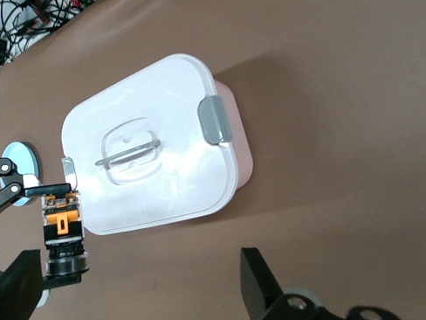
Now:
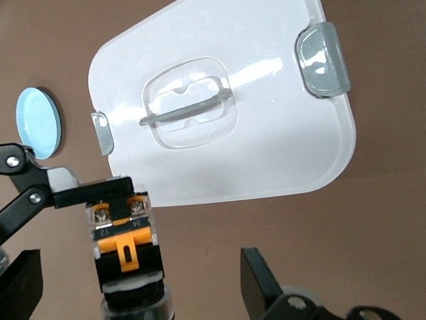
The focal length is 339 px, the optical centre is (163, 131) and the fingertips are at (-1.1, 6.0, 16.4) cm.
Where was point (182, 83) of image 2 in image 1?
[128, 135]
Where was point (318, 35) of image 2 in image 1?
[209, 103]
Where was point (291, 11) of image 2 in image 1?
[195, 88]
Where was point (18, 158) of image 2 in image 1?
[8, 166]
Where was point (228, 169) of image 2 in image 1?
[156, 199]
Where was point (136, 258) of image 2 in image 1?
[67, 227]
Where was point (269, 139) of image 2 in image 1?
[183, 175]
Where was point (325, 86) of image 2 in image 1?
[214, 137]
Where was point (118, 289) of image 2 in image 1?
[56, 244]
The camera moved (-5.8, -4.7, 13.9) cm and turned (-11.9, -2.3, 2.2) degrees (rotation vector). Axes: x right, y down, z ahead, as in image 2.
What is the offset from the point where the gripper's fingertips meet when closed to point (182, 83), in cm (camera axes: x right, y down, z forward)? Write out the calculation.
Same point in image 1: (128, 135)
Lens distortion: small
Corrected for the turn = (128, 135) rotated by (11.9, 2.3, -2.2) degrees = (140, 65)
Shift in x = 140 - 182 = -42 px
Pixels from centre = 140 - 163 = -23 px
Depth = (focal length * move right - pixels from centre * move ahead) / shift = (339 * (-5.8) - (-23) * 13.9) / (-42) = (-1966.2 - (-319.7)) / (-42) = -1646.5 / (-42) = 39.2 cm
Right of the camera = (x - centre x) * depth / focal length = (182 - 163) * 39.2 / 339 = 2.2 cm
Down from the camera = (y - centre y) * depth / focal length = (83 - 131) * 39.2 / 339 = -5.6 cm
Offset = (right, down, depth) - fingertips = (2.2, -5.6, 39.2) - (-1.1, 6.0, 16.4) = (3.3, -11.6, 22.8) cm
Between the fingers? no
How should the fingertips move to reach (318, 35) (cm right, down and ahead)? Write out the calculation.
Same point in image 1: (209, 103)
Lens distortion: small
Corrected for the turn = (209, 103) rotated by (11.9, 2.3, -2.2) degrees = (223, 27)
Shift in x = 223 - 318 = -95 px
Pixels from centre = 223 - 163 = 60 px
Depth = (focal length * move right - pixels from centre * move ahead) / shift = (339 * (-5.8) - 60 * 13.9) / (-95) = (-1966.2 - 834) / (-95) = -2800.2 / (-95) = 29.5 cm
Right of the camera = (x - centre x) * depth / focal length = (318 - 163) * 29.5 / 339 = 13.5 cm
Down from the camera = (y - centre y) * depth / focal length = (35 - 131) * 29.5 / 339 = -8.4 cm
Offset = (right, down, depth) - fingertips = (13.5, -8.4, 29.5) - (-1.1, 6.0, 16.4) = (14.6, -14.4, 13.1) cm
Between the fingers? no
